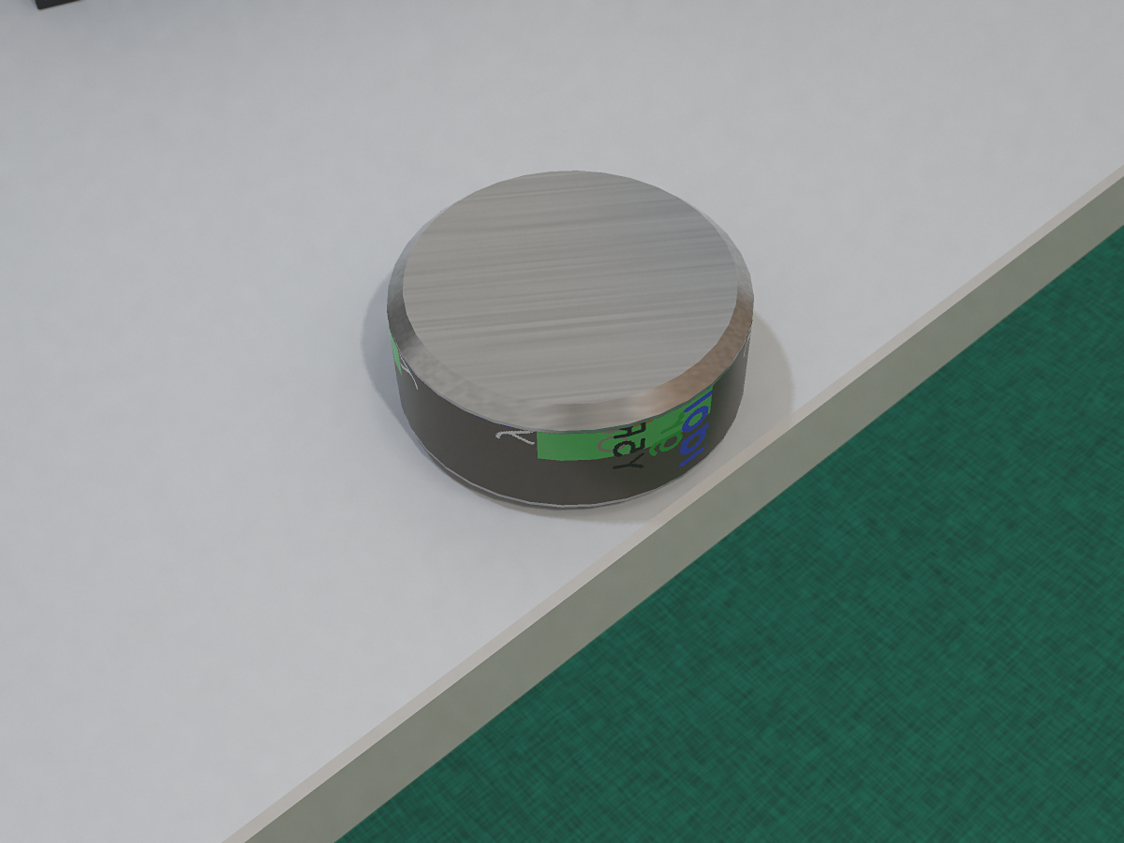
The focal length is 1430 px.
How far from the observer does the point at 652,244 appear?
13.23 inches

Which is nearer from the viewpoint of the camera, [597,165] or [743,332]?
[743,332]

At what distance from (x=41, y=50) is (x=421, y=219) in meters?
0.15

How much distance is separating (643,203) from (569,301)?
0.123 ft

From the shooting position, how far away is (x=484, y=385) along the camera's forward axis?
0.31m

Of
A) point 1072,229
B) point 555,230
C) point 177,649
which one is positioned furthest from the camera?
point 1072,229

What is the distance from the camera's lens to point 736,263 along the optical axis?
0.33 metres

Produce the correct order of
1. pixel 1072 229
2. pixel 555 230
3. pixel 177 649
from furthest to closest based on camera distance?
pixel 1072 229 > pixel 555 230 > pixel 177 649

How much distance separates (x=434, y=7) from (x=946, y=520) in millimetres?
860

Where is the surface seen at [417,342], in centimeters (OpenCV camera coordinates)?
(-3.2, -1.8, 31.7)

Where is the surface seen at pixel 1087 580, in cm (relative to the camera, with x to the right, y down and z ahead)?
(42.9, 13.0, 116.8)

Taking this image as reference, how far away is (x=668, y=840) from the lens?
3.369 feet

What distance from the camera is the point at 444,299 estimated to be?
0.33 metres

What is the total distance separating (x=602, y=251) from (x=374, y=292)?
7.3 centimetres

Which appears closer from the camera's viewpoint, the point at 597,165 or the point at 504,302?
the point at 504,302

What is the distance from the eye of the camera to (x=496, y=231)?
34.0cm

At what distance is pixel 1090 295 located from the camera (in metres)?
1.38

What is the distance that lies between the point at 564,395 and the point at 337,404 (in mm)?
72

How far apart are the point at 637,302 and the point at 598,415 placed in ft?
0.11

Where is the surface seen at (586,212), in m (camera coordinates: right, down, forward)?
(0.006, -0.050, 0.344)

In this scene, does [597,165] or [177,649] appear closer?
[177,649]

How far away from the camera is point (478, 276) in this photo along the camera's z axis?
0.33m

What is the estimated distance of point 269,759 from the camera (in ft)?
0.95
